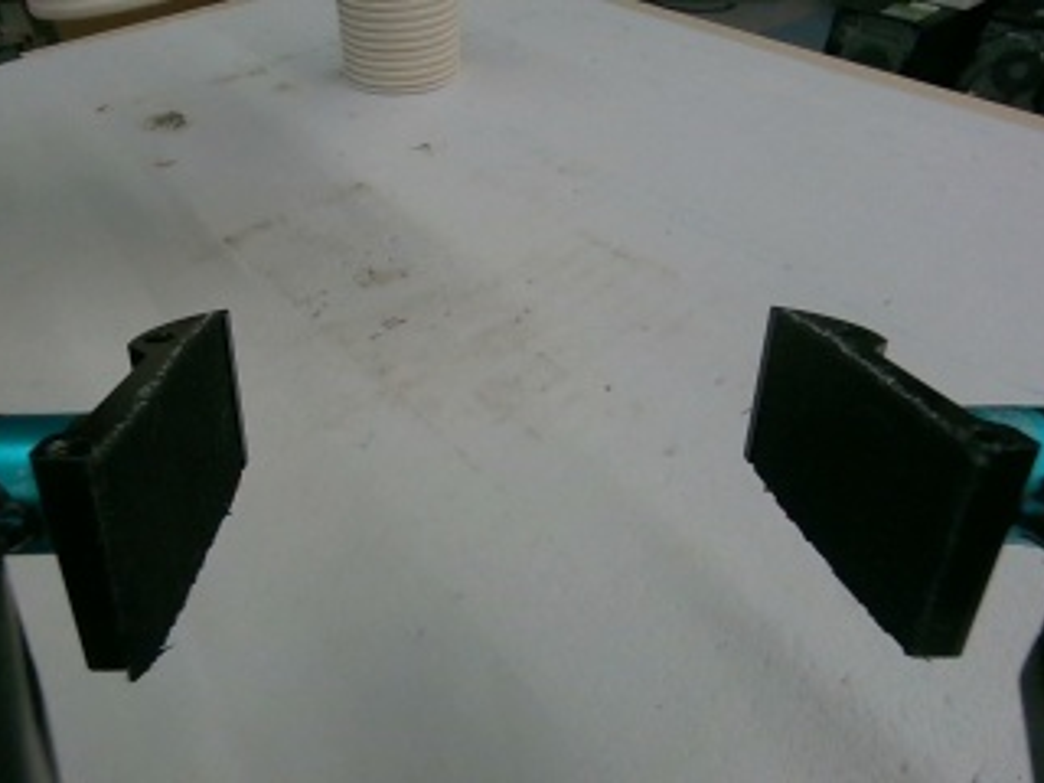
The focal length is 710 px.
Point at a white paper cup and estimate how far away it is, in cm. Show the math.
Position in the image: (399, 34)
Opposite edges: (344, 47), (458, 47)
Apparent size = 458 − 344 = 114 px
Actual size ≈ 6.8 cm
Distance from the camera = focal length × actual size / apparent size = 710 × 6.8 / 114 = 42.4 cm
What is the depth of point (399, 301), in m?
0.276
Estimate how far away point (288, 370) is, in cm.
25.1
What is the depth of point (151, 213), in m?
0.333
